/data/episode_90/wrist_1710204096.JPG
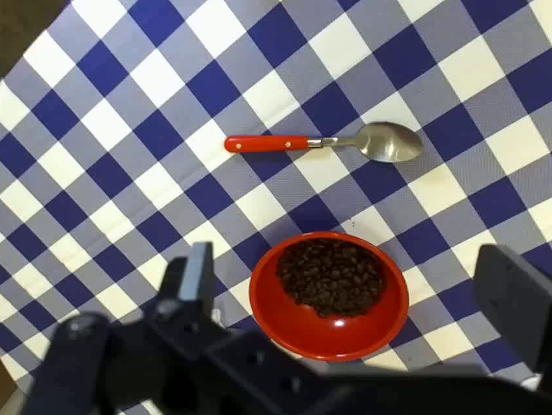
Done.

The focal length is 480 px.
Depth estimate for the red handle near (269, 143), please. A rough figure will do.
0.48 m
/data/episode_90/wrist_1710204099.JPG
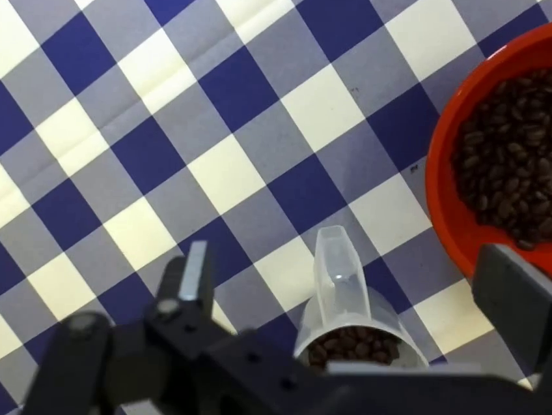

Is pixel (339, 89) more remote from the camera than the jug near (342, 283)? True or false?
True
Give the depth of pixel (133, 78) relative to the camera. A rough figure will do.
0.33 m
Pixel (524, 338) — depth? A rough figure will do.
0.14 m
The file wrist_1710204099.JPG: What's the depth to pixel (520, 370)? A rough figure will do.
0.35 m
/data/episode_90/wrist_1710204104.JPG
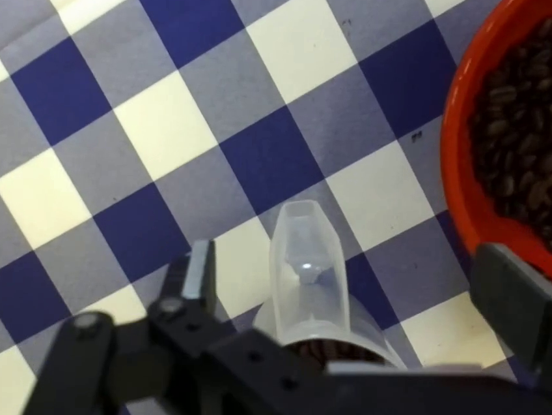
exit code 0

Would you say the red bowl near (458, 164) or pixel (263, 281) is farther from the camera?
Pixel (263, 281)
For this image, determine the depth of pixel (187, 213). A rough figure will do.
0.25 m
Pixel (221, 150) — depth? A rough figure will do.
0.25 m
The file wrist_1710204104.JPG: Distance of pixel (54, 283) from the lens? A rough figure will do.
0.26 m
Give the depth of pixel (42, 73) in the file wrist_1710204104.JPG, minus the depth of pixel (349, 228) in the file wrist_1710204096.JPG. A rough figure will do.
-0.27 m
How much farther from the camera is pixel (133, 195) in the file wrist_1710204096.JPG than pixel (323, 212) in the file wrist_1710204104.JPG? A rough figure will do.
0.29 m
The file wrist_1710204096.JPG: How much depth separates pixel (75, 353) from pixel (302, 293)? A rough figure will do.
0.45 m
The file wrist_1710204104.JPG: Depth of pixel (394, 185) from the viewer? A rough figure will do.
0.25 m
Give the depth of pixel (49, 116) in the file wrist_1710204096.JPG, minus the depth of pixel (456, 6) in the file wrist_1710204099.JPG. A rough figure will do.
0.21 m
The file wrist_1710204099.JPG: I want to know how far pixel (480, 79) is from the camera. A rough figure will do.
0.26 m
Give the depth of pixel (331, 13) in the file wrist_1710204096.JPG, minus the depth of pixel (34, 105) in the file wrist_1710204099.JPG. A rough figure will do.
0.09 m
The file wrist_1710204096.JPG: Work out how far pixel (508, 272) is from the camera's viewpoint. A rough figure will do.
0.14 m
